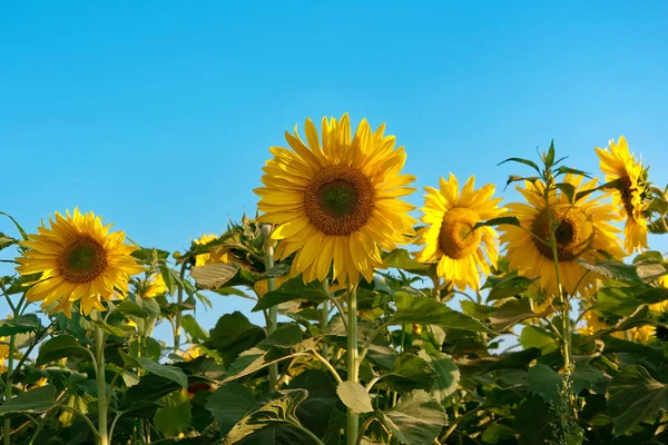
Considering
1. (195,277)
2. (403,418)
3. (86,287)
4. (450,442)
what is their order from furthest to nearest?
(450,442) → (86,287) → (195,277) → (403,418)

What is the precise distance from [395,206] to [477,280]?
177 cm

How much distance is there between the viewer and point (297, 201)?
2.79m

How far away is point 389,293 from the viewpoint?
8.95 feet

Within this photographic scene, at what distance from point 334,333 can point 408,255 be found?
524 mm

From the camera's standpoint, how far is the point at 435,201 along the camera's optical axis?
4250mm

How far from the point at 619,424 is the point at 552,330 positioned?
75 cm

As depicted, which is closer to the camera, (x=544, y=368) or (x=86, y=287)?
(x=544, y=368)

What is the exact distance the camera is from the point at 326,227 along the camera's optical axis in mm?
2801

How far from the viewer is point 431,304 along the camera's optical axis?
2.38 metres

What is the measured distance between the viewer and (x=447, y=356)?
3189 millimetres

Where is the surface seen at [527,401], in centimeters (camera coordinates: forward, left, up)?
(330, -81, -75)

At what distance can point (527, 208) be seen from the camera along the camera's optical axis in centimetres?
393

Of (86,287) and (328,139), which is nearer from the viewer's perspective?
(328,139)

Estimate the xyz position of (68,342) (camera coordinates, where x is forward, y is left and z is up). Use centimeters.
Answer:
(325, 110, -50)

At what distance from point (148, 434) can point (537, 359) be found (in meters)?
1.97

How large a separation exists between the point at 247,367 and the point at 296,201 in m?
0.71

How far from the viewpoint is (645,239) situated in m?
3.84

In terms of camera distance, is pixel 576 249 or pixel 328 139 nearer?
pixel 328 139

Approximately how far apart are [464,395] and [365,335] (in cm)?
168

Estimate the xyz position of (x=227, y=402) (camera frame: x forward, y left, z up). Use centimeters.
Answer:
(263, 36, -60)

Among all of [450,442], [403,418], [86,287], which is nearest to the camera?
[403,418]

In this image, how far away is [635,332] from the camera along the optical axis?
4.95 metres
